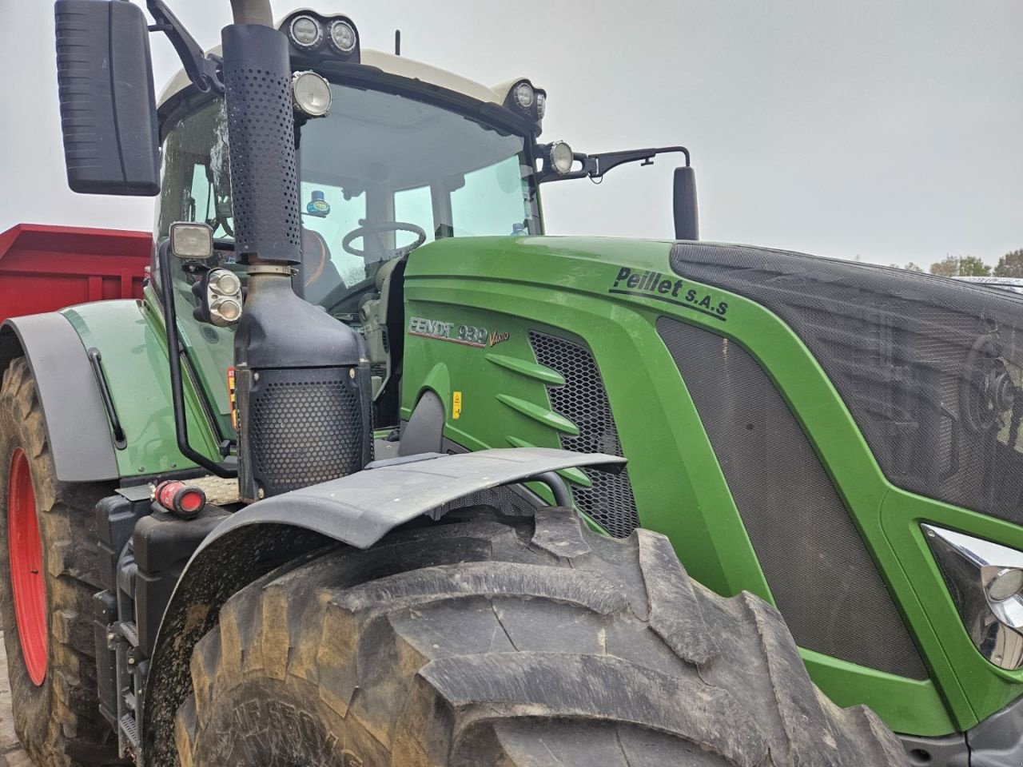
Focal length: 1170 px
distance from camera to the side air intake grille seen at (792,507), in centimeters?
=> The depth is 301.6 cm.
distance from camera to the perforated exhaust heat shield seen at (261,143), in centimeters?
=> The depth is 334.8 cm.
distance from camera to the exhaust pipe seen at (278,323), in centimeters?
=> The depth is 338.2 cm.
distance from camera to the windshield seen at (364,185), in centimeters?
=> The depth is 430.6 cm.
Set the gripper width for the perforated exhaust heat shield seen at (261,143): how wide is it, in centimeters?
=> I'd estimate 18.3 cm.
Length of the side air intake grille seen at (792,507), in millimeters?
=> Probably 1066 mm.
